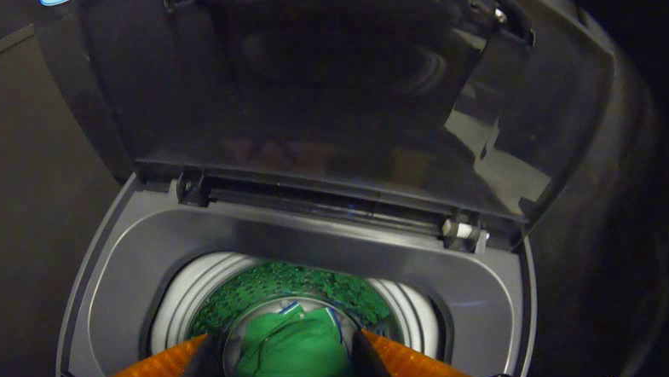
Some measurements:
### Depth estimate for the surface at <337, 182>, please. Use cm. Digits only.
20.1

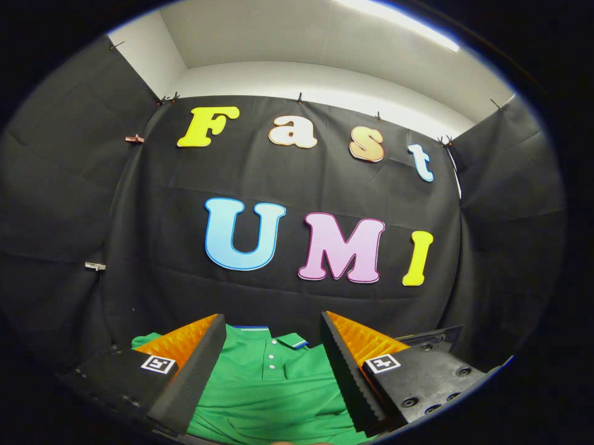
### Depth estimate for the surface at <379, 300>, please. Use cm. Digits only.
81.0

